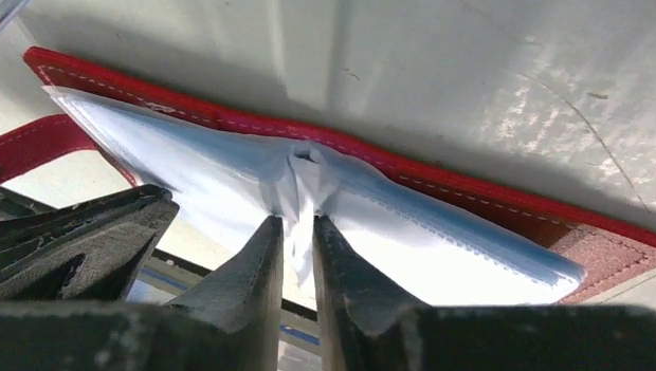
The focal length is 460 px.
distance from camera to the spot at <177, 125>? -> Roughly 11.0 centimetres from the viewpoint.
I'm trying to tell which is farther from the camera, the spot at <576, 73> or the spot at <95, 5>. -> It's the spot at <95, 5>.
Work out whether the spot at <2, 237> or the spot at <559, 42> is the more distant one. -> My answer is the spot at <2, 237>.
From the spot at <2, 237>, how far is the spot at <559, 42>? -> About 16.5 centimetres apart.
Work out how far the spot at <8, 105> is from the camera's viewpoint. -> Estimated at 17.0 centimetres.
